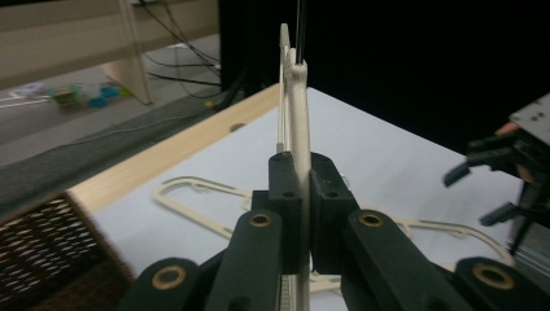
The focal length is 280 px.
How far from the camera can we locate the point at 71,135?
4.784ft

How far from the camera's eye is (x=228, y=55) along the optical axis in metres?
1.467

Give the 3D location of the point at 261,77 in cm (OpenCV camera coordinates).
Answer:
(-7.5, -42.9, 153.7)

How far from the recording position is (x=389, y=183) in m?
0.516

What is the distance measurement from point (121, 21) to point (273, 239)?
1.629 m

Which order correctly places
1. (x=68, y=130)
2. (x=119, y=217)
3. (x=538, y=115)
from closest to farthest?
(x=538, y=115), (x=119, y=217), (x=68, y=130)

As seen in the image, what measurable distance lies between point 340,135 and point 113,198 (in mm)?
449

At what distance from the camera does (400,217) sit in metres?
0.461

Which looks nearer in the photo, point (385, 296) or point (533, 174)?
point (385, 296)

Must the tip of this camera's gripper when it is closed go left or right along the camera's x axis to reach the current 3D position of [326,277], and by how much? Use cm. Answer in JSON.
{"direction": "right", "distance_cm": 5.9}

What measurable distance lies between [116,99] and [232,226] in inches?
65.01

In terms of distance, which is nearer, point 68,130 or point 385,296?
point 385,296

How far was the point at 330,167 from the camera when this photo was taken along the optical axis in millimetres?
95

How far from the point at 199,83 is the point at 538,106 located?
1.856 metres

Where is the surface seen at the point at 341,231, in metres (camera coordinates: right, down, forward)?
(0.018, 0.020, 0.076)

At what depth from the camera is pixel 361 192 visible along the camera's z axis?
49.4 centimetres

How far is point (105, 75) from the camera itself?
6.182ft

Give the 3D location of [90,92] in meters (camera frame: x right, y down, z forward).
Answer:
(-1.139, -0.387, 1.719)

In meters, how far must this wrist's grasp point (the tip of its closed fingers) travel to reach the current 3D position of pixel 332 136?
0.506

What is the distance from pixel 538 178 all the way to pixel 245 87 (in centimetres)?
141.5

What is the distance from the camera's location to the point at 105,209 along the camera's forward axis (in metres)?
0.425

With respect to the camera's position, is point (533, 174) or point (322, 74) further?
point (322, 74)

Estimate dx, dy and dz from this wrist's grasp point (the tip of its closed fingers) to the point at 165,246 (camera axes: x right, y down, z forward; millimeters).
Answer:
(-163, 120, 277)

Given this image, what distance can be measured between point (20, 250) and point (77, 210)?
6.9 cm

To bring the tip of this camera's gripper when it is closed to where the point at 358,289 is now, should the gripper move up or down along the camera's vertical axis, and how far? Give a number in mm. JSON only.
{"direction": "down", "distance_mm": 25}

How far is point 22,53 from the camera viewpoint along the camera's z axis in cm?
113.8

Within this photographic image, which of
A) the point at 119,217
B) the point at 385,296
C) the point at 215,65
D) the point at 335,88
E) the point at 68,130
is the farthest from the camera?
the point at 215,65
